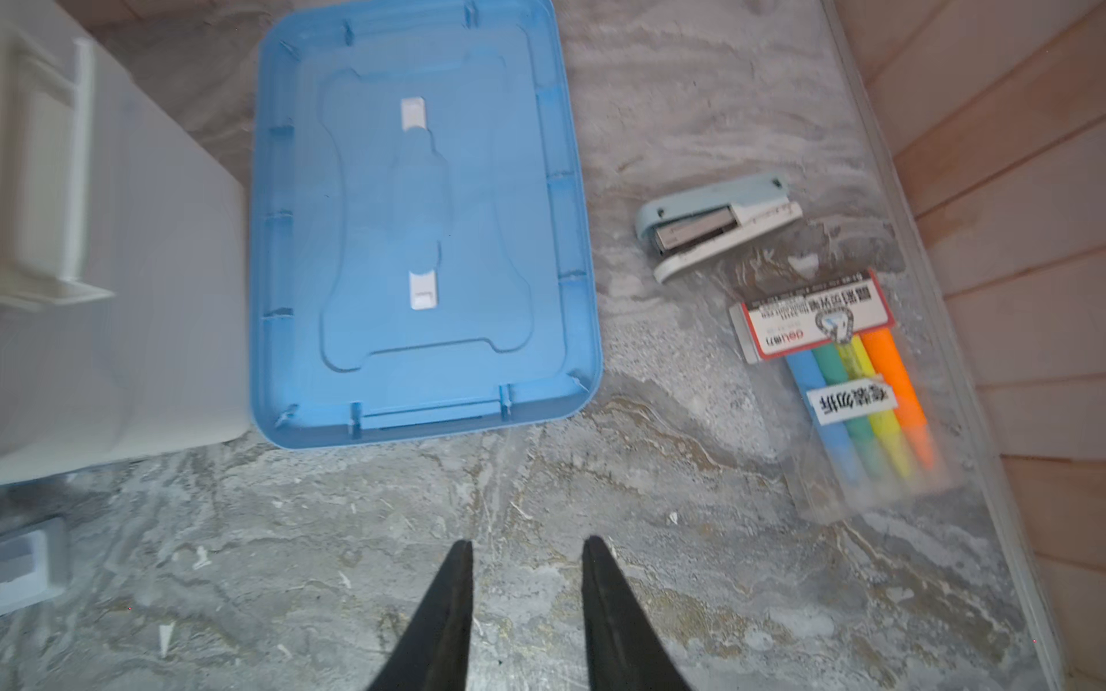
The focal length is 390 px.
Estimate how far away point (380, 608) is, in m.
0.25
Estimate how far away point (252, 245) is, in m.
0.29
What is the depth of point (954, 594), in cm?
23.9
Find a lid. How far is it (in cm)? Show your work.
Position in the image: (424, 322)
Edges: (251, 233), (584, 200)
Span in pixels = sqrt((584 - 251)**2 + (233 - 200)**2) = 335 px
Actual span ~ 25.2 cm
Distance from the camera = focal length * actual span / span in pixels = 390 * 25.2 / 335 = 29.3 cm
